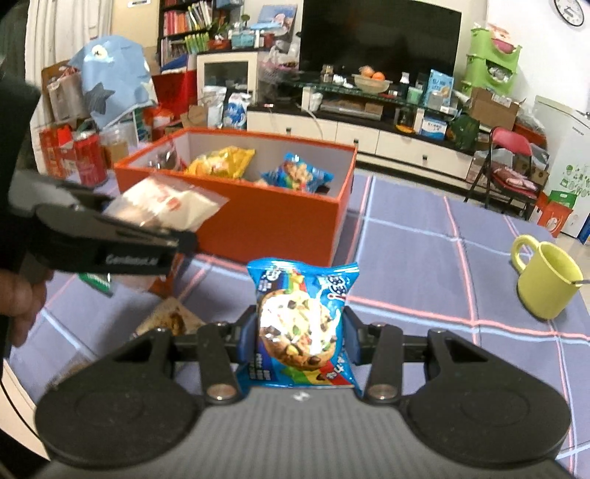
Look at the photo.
Tell me how far into the scene pixel (424, 138) sits, measured from the camera. Report lengths in centimetres.
Answer: 135.3
Work out how far pixel (287, 129) is from pixel (246, 171). Report lengths in centimetres.
Answer: 126.6
Which is at less depth: pixel (308, 338) or pixel (371, 192)?
Answer: pixel (308, 338)
Depth of pixel (246, 171) from the viewer? Report lengths in centimetres.
Answer: 42.8
How far back from the lens is pixel (236, 93)? Report lengths in centimetres.
Answer: 160.9
depth of pixel (93, 227)
Report lengths in centimetres.
Answer: 10.5
What's the depth of pixel (287, 129) in this frame? Report lengths in centimetres.
Answer: 155.5
